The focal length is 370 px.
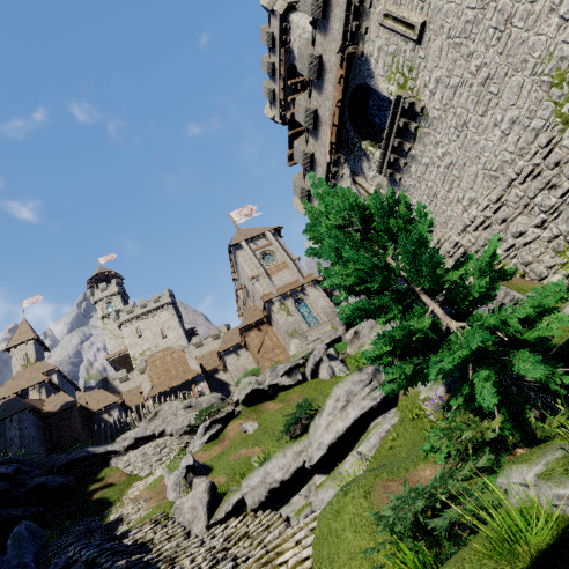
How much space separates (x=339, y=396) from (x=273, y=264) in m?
29.9

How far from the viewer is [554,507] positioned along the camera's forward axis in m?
4.40

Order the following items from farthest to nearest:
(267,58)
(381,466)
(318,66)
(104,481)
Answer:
(267,58) → (104,481) → (318,66) → (381,466)

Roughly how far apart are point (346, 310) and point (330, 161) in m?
14.9

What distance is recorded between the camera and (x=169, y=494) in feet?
59.9

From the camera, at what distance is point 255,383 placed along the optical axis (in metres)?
25.0

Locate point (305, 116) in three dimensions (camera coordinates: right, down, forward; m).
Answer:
(1.26, -10.39, 22.36)

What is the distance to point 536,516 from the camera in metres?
4.60

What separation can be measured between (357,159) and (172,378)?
30413 millimetres

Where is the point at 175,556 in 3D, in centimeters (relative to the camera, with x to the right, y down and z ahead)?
(-378, 928, 1295)

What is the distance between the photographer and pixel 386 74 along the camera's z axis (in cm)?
1668

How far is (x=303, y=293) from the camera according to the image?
131ft

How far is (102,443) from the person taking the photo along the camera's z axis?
2835 centimetres

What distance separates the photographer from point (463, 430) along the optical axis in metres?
6.40

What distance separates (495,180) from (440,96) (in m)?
4.03

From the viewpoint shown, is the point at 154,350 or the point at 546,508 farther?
the point at 154,350

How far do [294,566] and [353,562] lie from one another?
2480 millimetres

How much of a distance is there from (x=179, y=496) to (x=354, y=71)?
22542 millimetres

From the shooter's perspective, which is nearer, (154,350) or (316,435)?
(316,435)

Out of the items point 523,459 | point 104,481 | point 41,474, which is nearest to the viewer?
point 523,459

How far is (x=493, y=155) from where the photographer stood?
13976 mm

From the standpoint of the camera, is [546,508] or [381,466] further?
[381,466]

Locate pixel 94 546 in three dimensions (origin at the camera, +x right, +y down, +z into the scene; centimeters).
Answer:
(-734, 1000, 1429)
